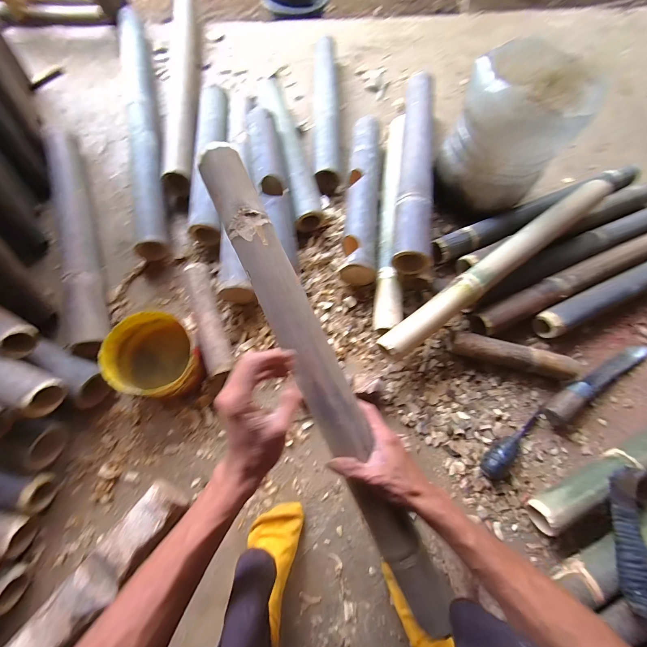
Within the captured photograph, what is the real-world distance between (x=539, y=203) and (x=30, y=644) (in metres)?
1.179

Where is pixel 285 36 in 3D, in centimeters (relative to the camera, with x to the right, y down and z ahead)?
(-13.1, -100.3, 102.7)

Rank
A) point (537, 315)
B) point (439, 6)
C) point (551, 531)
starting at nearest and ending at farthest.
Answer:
point (551, 531) → point (537, 315) → point (439, 6)

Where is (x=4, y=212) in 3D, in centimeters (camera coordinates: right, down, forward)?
(-63.8, -22.2, 58.7)

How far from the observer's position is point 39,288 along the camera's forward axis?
0.614 meters

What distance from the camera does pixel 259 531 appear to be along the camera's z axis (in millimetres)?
488

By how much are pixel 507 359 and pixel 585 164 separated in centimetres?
67.7

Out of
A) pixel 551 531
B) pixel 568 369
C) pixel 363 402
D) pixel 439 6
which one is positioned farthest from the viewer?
pixel 439 6

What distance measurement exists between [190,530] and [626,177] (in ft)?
3.934

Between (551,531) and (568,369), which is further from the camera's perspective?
(568,369)

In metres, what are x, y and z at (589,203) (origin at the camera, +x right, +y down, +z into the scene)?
(0.570, -0.256, 0.628)

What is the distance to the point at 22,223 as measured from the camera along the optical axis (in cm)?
61.9

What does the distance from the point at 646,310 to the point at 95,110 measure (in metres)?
1.468

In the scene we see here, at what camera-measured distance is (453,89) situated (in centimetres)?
92.8

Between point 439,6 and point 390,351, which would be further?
point 439,6

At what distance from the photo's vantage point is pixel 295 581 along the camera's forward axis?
47.9 cm

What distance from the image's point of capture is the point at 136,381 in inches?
21.40

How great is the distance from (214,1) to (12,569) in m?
1.974

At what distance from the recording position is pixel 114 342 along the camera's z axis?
1.702 feet

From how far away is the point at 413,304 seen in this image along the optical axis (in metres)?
0.657

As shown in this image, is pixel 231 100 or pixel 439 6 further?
pixel 439 6

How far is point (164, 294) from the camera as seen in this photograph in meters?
0.653

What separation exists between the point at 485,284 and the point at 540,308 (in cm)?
16.1
